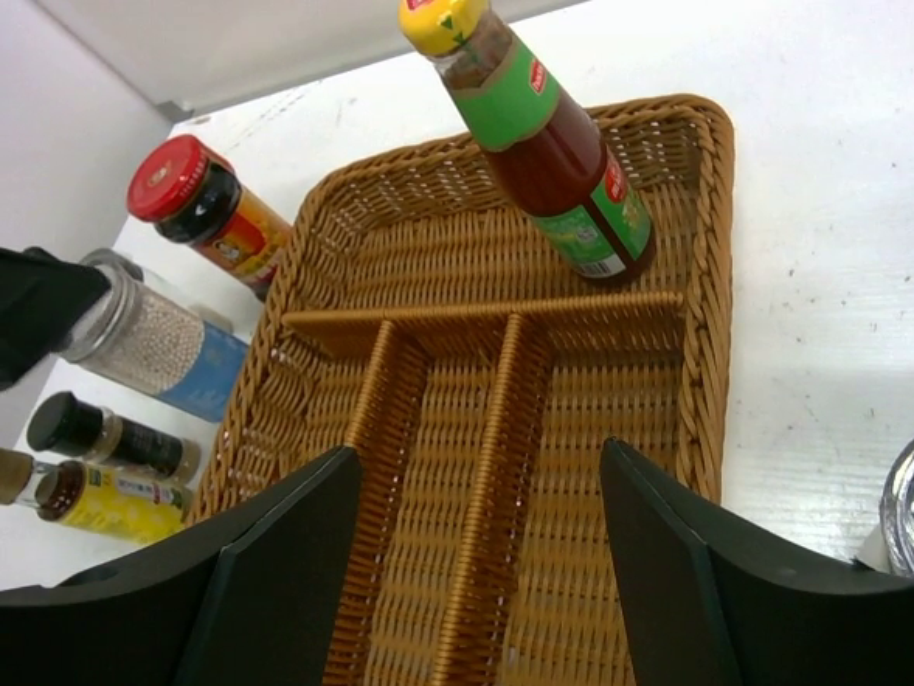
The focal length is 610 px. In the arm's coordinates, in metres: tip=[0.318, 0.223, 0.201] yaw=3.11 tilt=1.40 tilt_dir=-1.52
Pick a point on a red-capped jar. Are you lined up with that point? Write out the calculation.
Red-capped jar: at (183, 190)
Where the gripper would land if lowered vertically: (655, 581)
Error right in the image ≈ -0.231 m
Error up in the image ≈ 0.235 m
Image right, in the arm's axes = (cos(yaw), sin(yaw)) = (cos(3.11), sin(3.11)) = (-1.000, 0.032)
Image up, in the arm's axes = (-sin(yaw), cos(yaw)) = (-0.032, -1.000)
Move = error right × image right + error up × image up = -0.231 × (-1.000, 0.032) + 0.235 × (-0.032, -1.000) = (0.223, -0.242) m
New position = tip + move = (0.318, 0.223) + (0.223, -0.242) = (0.541, -0.019) m
Length of the move = √(0.223² + (-0.242)²) = 0.329 m
Lined up (within 0.02 m)? 0.329 ≥ 0.02, so no
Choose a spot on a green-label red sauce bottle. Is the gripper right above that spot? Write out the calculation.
Green-label red sauce bottle: at (547, 151)
Where the gripper would land if lowered vertically: (655, 581)
Error right in the image ≈ 0.006 m, ignoring height (the point only appears left of the landing spot because of the viewpoint)
Error up in the image ≈ 0.155 m
Image right, in the arm's axes = (cos(yaw), sin(yaw)) = (cos(3.11), sin(3.11)) = (-1.000, 0.032)
Image up, in the arm's axes = (-sin(yaw), cos(yaw)) = (-0.032, -1.000)
Move = error right × image right + error up × image up = 0.006 × (-1.000, 0.032) + 0.155 × (-0.032, -1.000) = (-0.011, -0.155) m
New position = tip + move = (0.318, 0.223) + (-0.011, -0.155) = (0.307, 0.068) m
Length of the move = √((-0.011)² + (-0.155)²) = 0.155 m
Lined up (within 0.02 m)? 0.155 ≥ 0.02, so no
